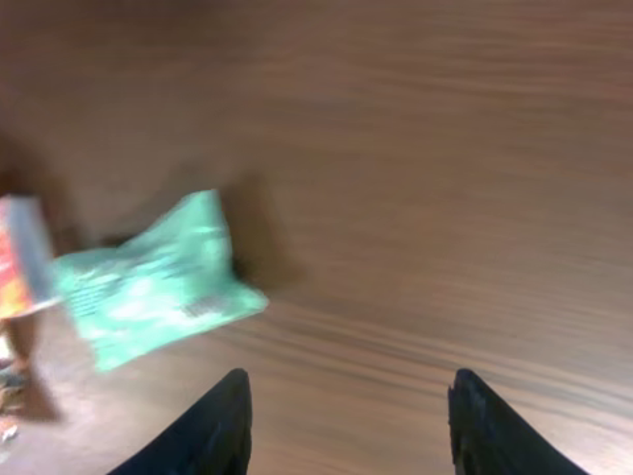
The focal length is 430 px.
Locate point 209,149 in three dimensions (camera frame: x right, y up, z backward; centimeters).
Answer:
(-6.5, 5.4, -26.8)

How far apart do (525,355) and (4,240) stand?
33.2cm

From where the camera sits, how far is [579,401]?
233 mm

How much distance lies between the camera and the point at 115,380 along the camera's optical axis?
31.9 centimetres

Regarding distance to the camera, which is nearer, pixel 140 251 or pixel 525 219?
pixel 525 219

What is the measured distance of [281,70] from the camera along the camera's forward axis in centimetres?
24.8

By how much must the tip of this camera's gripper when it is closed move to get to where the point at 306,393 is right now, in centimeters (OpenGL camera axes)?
(-1.2, -6.7, -18.4)

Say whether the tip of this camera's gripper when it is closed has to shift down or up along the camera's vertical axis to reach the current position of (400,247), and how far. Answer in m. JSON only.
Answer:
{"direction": "up", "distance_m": 0.029}

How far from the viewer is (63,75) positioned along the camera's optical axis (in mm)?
287

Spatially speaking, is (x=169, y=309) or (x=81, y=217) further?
(x=81, y=217)

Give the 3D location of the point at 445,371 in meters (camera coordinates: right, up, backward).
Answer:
(0.077, -0.080, -0.251)

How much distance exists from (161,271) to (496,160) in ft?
0.632

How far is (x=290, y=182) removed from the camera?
0.844 feet

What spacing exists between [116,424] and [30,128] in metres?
0.219

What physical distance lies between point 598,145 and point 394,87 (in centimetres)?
11.0

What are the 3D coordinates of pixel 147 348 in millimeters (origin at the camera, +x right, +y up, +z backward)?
(-104, -69, -272)

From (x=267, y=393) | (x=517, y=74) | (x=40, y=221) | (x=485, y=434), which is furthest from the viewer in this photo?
(x=40, y=221)

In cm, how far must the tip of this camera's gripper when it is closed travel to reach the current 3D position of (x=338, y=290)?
16.6

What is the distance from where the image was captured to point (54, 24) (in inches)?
11.13

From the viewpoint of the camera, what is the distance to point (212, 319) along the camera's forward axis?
25.0 centimetres

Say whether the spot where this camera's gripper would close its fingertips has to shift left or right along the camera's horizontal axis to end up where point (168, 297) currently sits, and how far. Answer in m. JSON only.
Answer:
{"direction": "left", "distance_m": 0.088}

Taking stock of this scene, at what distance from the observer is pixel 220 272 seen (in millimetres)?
256

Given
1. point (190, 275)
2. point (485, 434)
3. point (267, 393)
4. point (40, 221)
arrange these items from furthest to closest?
1. point (40, 221)
2. point (267, 393)
3. point (190, 275)
4. point (485, 434)

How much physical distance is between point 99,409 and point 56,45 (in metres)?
0.256

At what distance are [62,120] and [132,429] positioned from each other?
0.223 meters

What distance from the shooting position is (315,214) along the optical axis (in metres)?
0.256
